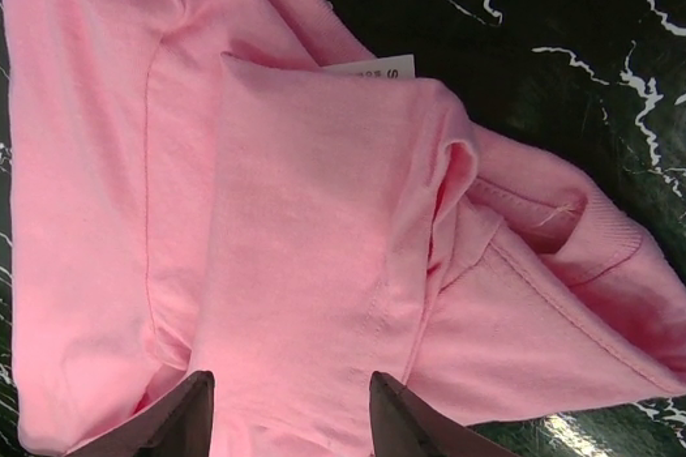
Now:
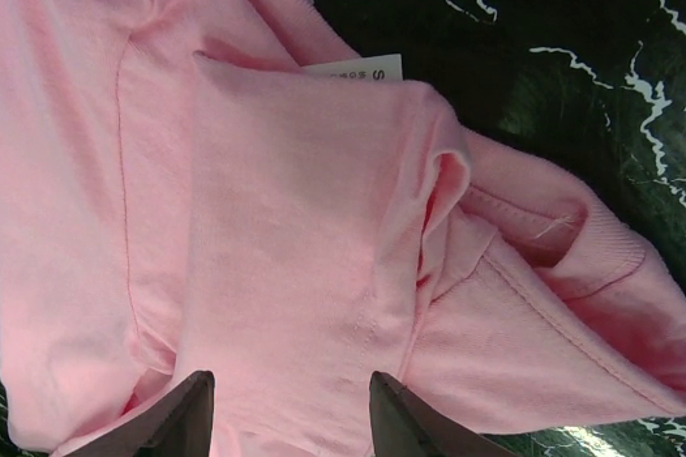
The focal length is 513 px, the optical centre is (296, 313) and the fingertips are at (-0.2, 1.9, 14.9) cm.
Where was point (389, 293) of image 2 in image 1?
[400, 281]
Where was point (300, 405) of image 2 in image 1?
[311, 397]
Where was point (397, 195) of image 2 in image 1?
[409, 185]
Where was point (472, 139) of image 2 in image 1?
[480, 133]
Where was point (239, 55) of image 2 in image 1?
[263, 56]
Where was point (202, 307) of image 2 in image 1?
[219, 299]
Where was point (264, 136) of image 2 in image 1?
[285, 131]
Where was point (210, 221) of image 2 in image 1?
[230, 214]
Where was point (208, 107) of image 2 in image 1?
[233, 104]
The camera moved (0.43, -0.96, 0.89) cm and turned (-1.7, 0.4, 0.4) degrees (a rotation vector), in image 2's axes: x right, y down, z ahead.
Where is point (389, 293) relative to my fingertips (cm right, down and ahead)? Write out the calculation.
In image 1: (400, 281)
Lens distortion: small
Without the rotation = (400, 281) rotated by (1.7, -0.4, -0.4) degrees = (396, 265)
Shift in y = 265 − 293 = -28 px
Pixels from centre = 265 − 313 = -48 px
Depth = (focal length × move down − pixels from centre × move ahead) / shift = (513 × (-0.96) − (-48) × 0.89) / (-28) = (-492.48 − (-42.72)) / (-28) = -449.76 / (-28) = 16.1 cm
Right of the camera = (x − centre x) × depth / focal length = (389 − 296) × 16.1 / 513 = 2.9 cm
Down from the camera = (y − centre y) × depth / focal length = (293 − 313) × 16.1 / 513 = -0.6 cm
From the fingertips = (right, down, depth) − fingertips = (2.9, -0.6, 16.1) − (-0.2, 1.9, 14.9) = (3.1, -2.5, 1.2) cm
Between the fingers? no
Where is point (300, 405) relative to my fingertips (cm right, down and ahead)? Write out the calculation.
In image 1: (311, 397)
Lens distortion: small
Without the rotation = (311, 397) rotated by (1.7, -0.4, -0.4) degrees = (308, 381)
Shift in y = 381 − 405 = -24 px
Pixels from centre = 381 − 313 = 68 px
Depth = (focal length × move down − pixels from centre × move ahead) / shift = (513 × (-0.96) − 68 × 0.89) / (-24) = (-492.48 − 60.52) / (-24) = -553 / (-24) = 23.0 cm
Right of the camera = (x − centre x) × depth / focal length = (300 − 296) × 23.0 / 513 = 0.2 cm
Down from the camera = (y − centre y) × depth / focal length = (405 − 313) × 23.0 / 513 = 4.1 cm
From the fingertips = (right, down, depth) − fingertips = (0.2, 4.1, 23.0) − (-0.2, 1.9, 14.9) = (0.4, 2.2, 8.1) cm
Between the fingers? no
